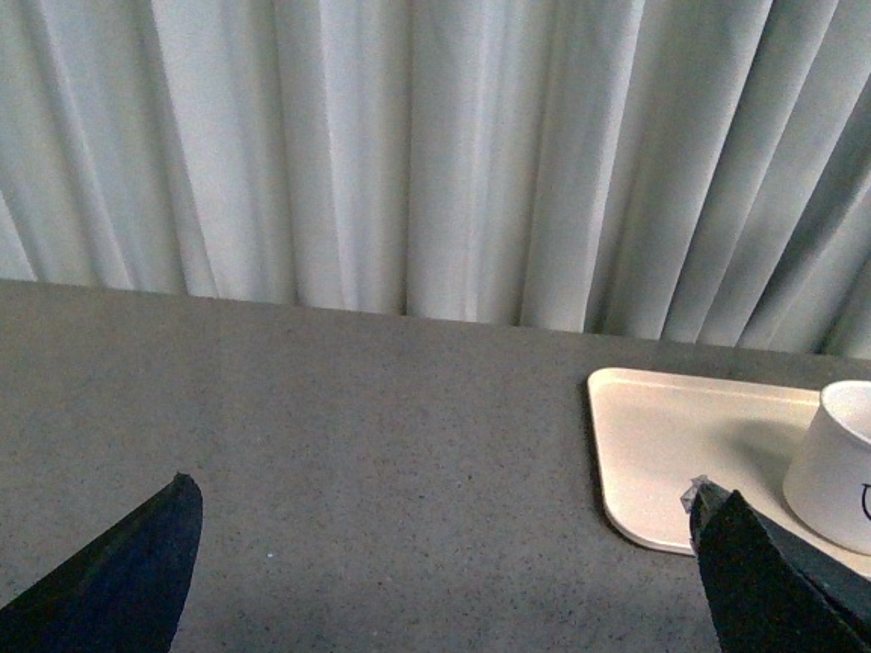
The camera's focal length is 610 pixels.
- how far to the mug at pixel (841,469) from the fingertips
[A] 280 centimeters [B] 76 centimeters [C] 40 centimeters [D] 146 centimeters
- [C]
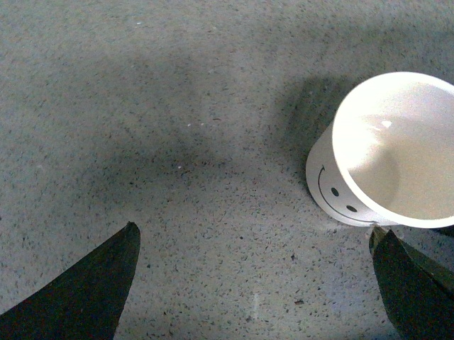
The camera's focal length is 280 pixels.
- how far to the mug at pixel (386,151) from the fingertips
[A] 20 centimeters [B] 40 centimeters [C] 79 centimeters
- [A]
